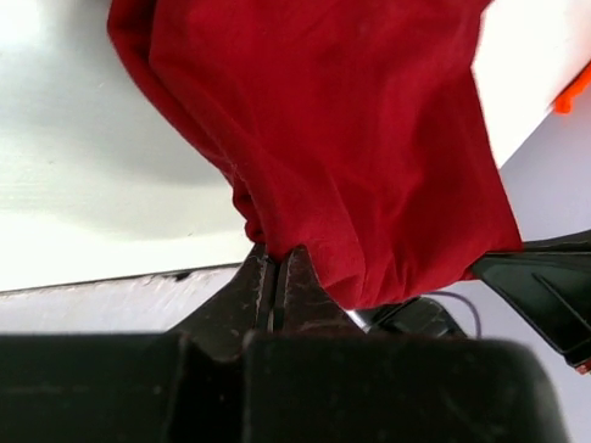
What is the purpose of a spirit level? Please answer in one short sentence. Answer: A spirit level is used to check whether a surface is perfectly horizontal or vertical.
ok so the dark red t-shirt at (322, 85) and the tabletop at (31, 146), which one is further away from the camera in this shot Answer: dark red t-shirt
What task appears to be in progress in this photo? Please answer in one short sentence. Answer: Two robotic grippers appear to be handling a red cloth, possibly to fold or spread it.
Point (283, 82) vs point (115, 15): how much deeper into the scene is the first in centimeters? Digits only. Answer: 5.2
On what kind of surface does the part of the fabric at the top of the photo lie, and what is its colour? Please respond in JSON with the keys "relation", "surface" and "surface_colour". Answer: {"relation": "on", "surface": "table", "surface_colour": "white"}
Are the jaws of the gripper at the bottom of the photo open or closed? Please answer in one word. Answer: Closed
